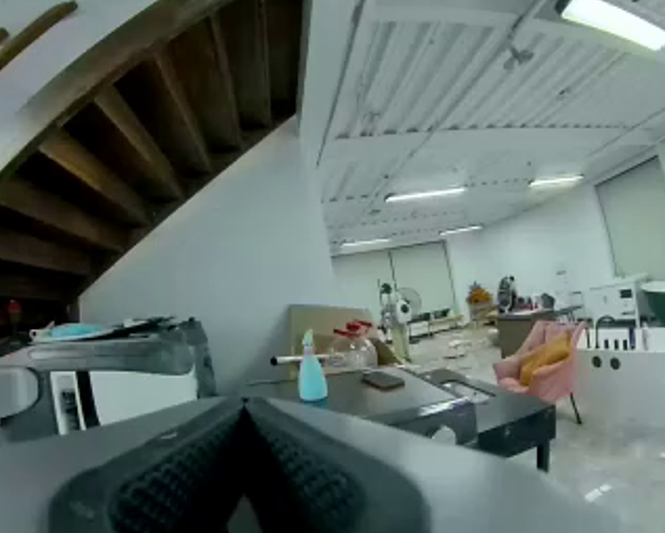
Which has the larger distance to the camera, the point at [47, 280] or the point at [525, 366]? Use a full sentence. Of the point at [47, 280] and the point at [525, 366], the one with the larger depth is the point at [525, 366].
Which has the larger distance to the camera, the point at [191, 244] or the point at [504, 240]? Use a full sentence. Of the point at [191, 244] and the point at [504, 240], the one with the larger depth is the point at [504, 240].
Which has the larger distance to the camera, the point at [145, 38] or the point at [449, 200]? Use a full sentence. Of the point at [145, 38] and the point at [449, 200], the one with the larger depth is the point at [449, 200].
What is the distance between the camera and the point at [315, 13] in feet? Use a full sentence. Measured from the camera, the point at [315, 13] is 4.0 ft away.
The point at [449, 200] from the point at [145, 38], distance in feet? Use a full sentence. The real-world distance between the point at [449, 200] and the point at [145, 38] is approximately 16.8 ft.
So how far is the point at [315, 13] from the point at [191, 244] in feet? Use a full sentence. The point at [315, 13] and the point at [191, 244] are 5.3 ft apart.
